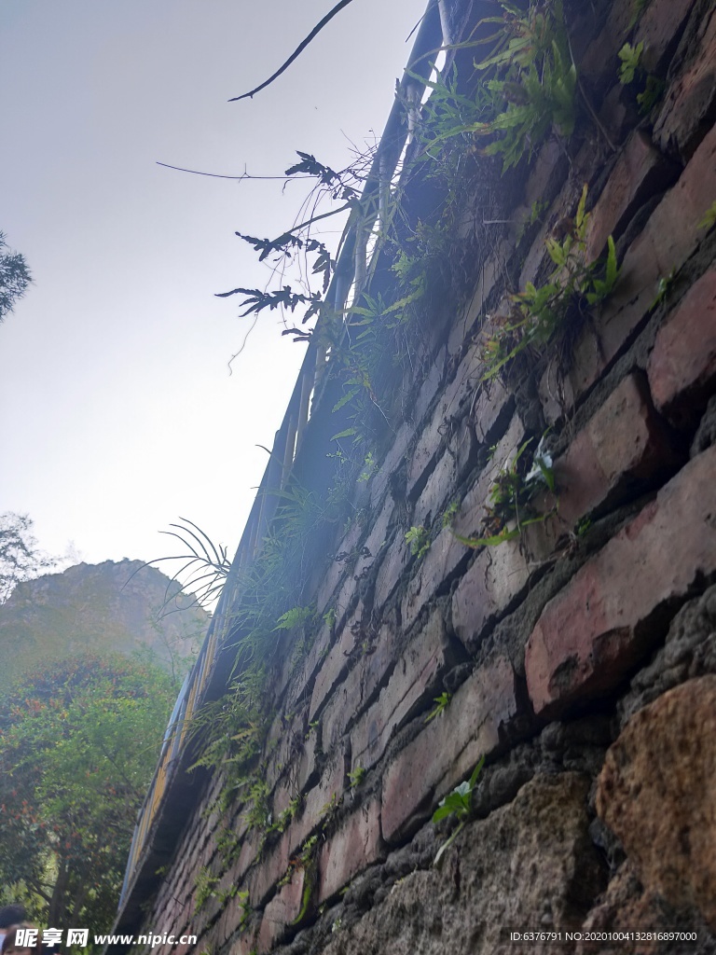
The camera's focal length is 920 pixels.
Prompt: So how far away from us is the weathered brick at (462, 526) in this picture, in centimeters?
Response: 83.6 centimeters

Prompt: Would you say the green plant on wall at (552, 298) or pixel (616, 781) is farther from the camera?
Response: the green plant on wall at (552, 298)

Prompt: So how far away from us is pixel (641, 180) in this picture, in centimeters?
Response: 67.0 centimeters

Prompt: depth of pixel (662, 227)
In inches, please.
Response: 25.2 inches

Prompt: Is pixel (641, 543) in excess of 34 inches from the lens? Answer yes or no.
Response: no

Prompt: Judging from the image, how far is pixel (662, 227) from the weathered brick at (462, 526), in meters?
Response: 0.316 meters

